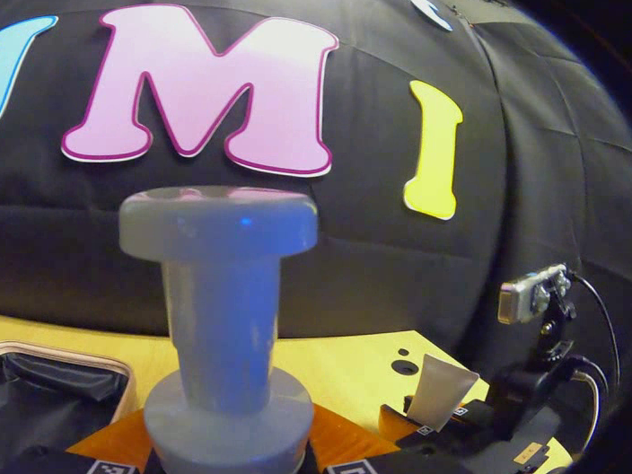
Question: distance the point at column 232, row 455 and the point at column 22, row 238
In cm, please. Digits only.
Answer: 44.1

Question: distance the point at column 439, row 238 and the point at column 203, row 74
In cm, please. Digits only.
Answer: 52.0

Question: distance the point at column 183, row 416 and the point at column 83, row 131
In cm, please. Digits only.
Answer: 36.8

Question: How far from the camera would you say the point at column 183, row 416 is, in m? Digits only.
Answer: 0.068

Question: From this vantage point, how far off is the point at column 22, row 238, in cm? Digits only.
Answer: 25.4

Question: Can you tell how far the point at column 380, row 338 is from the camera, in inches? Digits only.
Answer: 23.1

